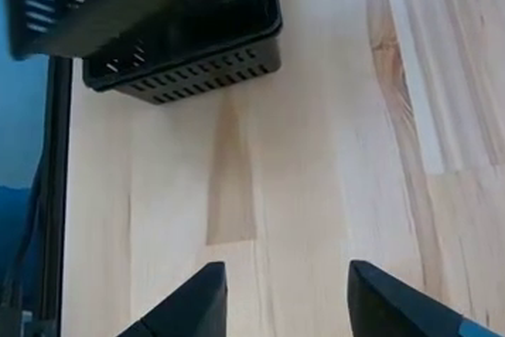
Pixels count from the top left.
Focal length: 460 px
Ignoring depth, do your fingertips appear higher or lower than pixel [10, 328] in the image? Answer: Higher
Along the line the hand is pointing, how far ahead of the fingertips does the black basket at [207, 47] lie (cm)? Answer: ~15.9 centimeters
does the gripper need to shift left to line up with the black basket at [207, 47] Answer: Yes
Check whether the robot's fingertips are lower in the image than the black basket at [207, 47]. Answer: Yes
